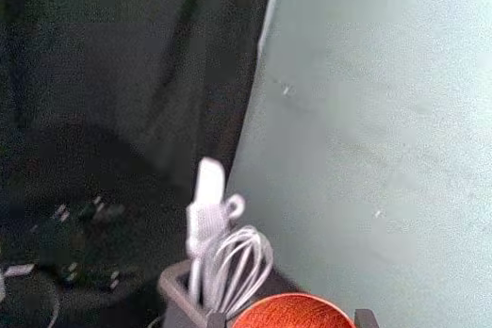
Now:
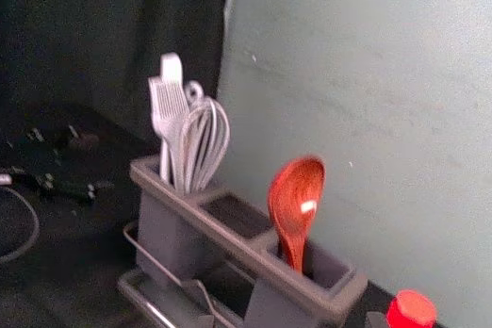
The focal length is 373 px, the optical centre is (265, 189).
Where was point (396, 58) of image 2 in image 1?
[440, 116]
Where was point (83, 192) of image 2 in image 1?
[106, 284]
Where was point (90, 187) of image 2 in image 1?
[114, 275]
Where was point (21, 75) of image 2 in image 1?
[46, 98]
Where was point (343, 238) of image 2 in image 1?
[361, 285]
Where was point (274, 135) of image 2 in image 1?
[300, 171]
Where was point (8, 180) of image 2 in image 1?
[30, 269]
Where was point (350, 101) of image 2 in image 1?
[384, 151]
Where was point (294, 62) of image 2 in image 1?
[329, 102]
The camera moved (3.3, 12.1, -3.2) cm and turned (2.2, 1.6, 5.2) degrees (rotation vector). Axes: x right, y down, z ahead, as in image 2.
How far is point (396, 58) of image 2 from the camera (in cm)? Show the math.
In image 1: (440, 116)
Lens distortion: small
Corrected for the turn = (440, 116) rotated by (-2.2, -1.6, -5.2) degrees = (420, 117)
Disparity in y = 117 − 58 = 59 px
Pixels from centre = 117 − 189 = -72 px
Depth = (focal length × move down − pixels from centre × move ahead) / disparity = (373 × 12.1 − (-72) × (-3.2)) / 59 = (4513.3 − 230.4) / 59 = 4282.9 / 59 = 72.6 cm
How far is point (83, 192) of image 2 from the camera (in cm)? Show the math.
In image 1: (106, 284)
Lens distortion: small
Corrected for the turn = (106, 284) rotated by (-2.2, -1.6, -5.2) degrees = (102, 316)
Disparity in y = 316 − 192 = 124 px
Pixels from centre = 316 − 189 = 127 px
Depth = (focal length × move down − pixels from centre × move ahead) / disparity = (373 × 12.1 − 127 × (-3.2)) / 124 = (4513.3 − (-406.4)) / 124 = 4919.7 / 124 = 39.7 cm
